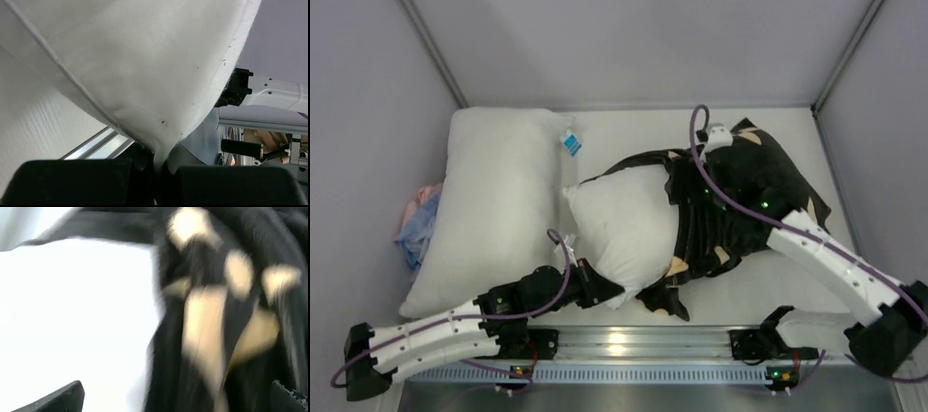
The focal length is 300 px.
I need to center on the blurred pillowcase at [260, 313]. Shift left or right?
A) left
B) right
B
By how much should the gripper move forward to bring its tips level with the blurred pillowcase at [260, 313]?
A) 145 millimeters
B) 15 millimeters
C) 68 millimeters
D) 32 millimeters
D
